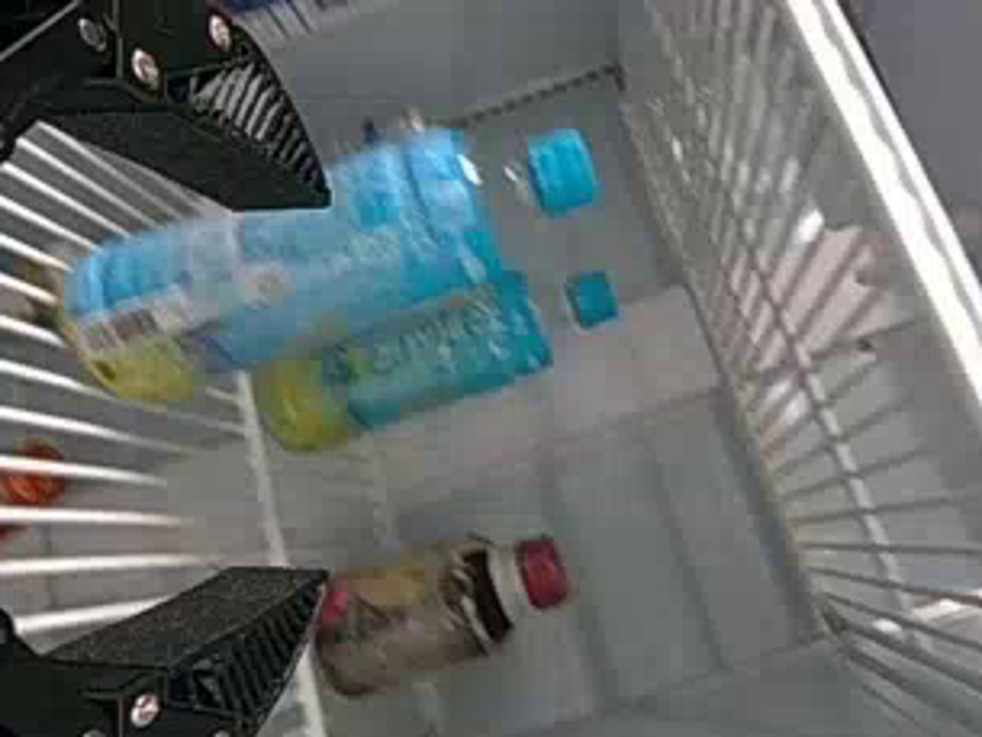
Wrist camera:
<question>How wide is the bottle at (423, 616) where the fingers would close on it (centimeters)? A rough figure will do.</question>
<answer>6cm</answer>
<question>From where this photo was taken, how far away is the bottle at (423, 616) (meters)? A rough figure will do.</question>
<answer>0.34m</answer>
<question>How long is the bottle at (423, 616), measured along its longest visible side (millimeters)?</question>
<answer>126mm</answer>
